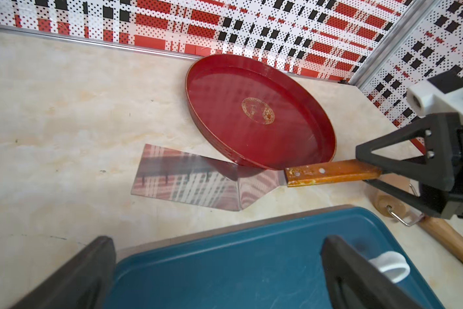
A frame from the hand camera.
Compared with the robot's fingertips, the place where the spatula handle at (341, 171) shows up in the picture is higher.
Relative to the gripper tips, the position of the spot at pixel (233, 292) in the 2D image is lower.
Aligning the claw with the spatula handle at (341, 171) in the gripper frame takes 0.16 metres right and 0.08 metres down.
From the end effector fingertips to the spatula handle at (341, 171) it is 0.24 metres.
